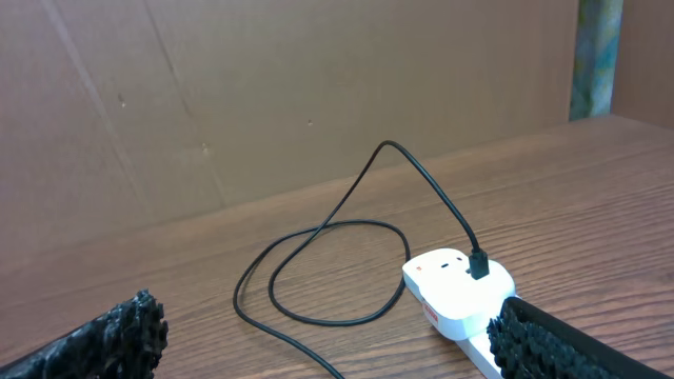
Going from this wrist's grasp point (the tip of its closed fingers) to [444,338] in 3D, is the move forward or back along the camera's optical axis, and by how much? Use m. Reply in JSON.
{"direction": "forward", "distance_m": 0.194}

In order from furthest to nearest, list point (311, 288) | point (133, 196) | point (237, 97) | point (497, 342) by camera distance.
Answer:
point (133, 196) > point (237, 97) > point (311, 288) > point (497, 342)

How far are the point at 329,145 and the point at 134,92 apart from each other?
334 mm

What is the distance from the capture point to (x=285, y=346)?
0.32 metres

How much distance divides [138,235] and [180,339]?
336mm

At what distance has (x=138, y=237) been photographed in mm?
612

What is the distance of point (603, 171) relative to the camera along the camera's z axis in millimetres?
455

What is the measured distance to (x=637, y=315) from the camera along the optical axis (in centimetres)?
26.7

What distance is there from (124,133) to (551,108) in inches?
29.83

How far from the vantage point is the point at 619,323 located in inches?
10.39

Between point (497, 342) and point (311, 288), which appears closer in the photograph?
point (497, 342)

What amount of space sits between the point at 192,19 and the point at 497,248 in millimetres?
536

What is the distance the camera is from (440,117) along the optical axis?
61.2cm

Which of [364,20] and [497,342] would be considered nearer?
[497,342]

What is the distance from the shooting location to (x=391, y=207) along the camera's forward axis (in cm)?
49.8

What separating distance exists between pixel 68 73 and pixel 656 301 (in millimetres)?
781

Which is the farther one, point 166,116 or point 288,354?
point 166,116

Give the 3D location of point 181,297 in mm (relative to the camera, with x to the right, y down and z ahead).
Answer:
(-189, 136, 422)

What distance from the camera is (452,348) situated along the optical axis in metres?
0.28

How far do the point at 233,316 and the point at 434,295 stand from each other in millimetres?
221

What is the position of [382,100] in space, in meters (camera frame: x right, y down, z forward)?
(0.085, -0.152, 0.593)

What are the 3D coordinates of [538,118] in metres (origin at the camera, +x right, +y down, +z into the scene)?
(0.377, -0.128, 0.625)

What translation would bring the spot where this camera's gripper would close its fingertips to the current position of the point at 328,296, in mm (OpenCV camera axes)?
(-6, 81, 271)

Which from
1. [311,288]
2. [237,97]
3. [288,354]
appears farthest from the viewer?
[237,97]

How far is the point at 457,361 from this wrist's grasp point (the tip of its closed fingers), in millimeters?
223

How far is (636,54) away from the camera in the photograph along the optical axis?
0.54 meters

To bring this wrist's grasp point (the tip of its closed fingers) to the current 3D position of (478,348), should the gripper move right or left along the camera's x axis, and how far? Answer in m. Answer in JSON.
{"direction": "right", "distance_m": 0.106}
